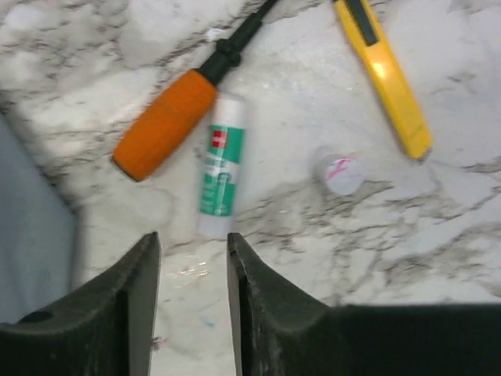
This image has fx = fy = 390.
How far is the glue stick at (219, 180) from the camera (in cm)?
21.0
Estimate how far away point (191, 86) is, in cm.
19.4
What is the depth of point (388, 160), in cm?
21.6
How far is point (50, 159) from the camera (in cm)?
22.6
